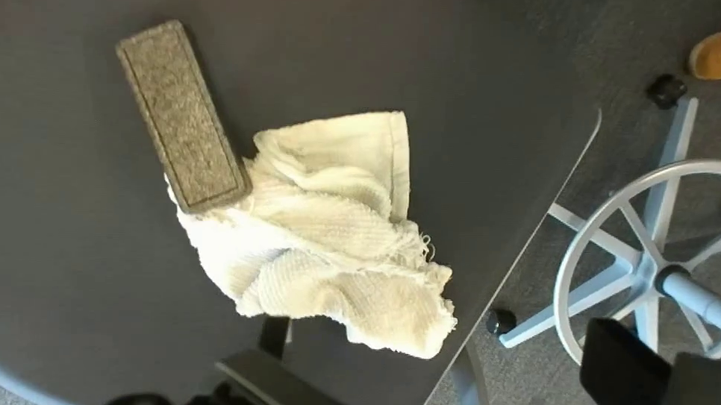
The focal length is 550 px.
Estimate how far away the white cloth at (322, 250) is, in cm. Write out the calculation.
True size: about 17.8 cm
Endpoints: (215, 283), (415, 223)
Size in the image = sqrt((415 - 215)^2 + (283 - 223)^2) = 209 px
Depth = focal length * true size / size in the image = 550 * 17.8 / 209 = 46.8 cm
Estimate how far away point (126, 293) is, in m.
0.469
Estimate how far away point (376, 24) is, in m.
0.405
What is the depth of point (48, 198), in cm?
43.0
